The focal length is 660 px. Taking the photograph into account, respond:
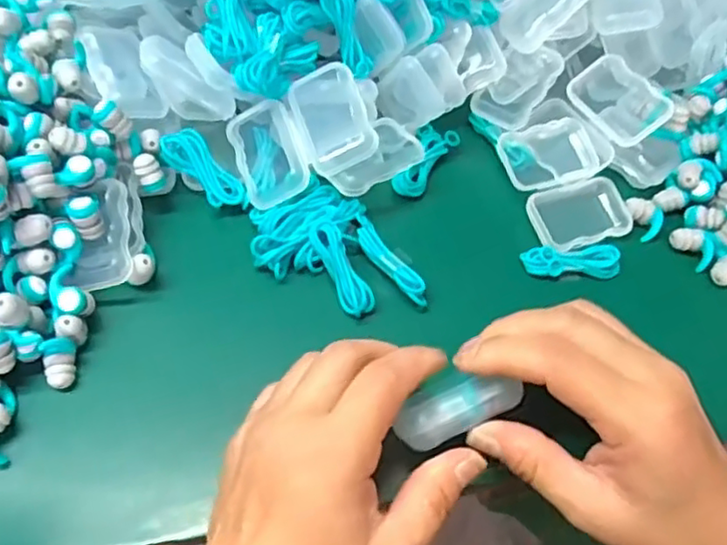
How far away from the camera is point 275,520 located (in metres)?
0.229

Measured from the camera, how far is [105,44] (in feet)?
1.212

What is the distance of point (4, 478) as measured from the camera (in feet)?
0.903

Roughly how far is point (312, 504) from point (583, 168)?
0.261m

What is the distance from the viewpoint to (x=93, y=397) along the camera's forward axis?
0.297m

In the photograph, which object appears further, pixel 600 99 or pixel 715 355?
pixel 600 99

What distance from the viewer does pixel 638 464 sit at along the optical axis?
0.239 m

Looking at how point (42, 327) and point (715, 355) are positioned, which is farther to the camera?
point (715, 355)

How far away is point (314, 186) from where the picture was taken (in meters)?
0.358

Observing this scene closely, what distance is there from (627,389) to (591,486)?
42mm

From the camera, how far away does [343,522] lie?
0.742 feet

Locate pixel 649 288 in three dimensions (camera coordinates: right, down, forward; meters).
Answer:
(0.161, 0.009, 0.380)

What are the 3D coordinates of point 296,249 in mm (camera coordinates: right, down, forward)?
(-34, -12, 334)

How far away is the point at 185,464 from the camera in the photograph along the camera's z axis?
286 millimetres

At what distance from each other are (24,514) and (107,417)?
0.163ft

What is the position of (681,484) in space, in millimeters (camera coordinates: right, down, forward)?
(111, 74, 238)

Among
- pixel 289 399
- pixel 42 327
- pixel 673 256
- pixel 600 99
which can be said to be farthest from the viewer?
pixel 600 99

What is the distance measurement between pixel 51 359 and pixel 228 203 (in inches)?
4.65

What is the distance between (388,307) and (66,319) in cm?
15.2

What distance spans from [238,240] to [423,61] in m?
0.141

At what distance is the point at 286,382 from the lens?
0.890 feet

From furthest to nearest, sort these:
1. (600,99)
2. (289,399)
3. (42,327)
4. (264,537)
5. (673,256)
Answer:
(600,99), (673,256), (42,327), (289,399), (264,537)

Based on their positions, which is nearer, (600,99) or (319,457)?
(319,457)
